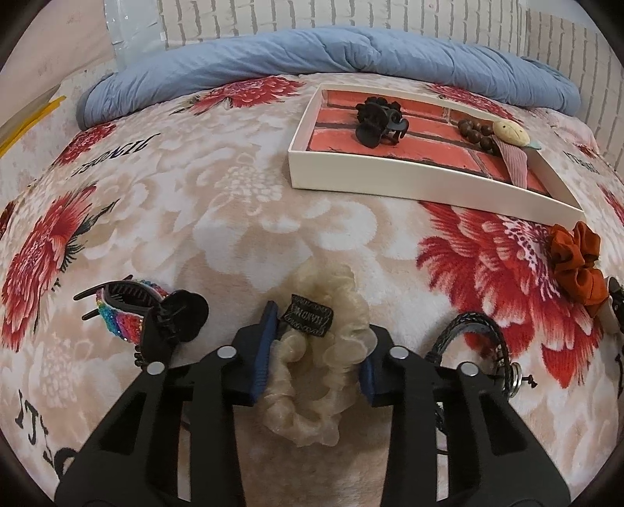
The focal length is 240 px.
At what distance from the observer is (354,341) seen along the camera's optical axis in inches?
3.26

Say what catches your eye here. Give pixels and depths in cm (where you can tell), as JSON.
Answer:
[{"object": "cream shell", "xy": [510, 133]}, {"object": "cream scrunchie", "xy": [323, 362]}, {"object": "white tray", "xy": [389, 183], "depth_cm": 17.0}, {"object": "black clip", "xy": [183, 316], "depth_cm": 10.3}, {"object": "dark braided bracelet", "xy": [480, 335]}, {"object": "blue quilt", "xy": [332, 55], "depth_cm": 48.0}]

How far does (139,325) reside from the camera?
0.087 m

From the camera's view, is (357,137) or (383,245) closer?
(383,245)

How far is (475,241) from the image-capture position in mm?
149

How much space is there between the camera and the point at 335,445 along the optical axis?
0.081 m

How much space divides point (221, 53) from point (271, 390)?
28.70 inches

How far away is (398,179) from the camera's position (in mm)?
165

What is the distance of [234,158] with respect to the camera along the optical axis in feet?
0.724

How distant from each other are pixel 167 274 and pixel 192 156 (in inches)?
6.37

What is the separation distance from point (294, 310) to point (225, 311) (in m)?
0.043

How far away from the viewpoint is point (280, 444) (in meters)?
0.082

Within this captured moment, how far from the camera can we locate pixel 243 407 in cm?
9.3

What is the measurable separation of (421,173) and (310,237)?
0.093 meters

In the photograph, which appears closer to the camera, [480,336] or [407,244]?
[480,336]

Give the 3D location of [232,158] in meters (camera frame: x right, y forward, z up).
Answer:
(-0.079, 0.220, 0.090)

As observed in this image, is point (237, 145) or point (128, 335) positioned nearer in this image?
point (128, 335)

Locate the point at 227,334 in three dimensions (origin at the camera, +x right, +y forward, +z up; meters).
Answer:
(-0.044, 0.114, -0.045)
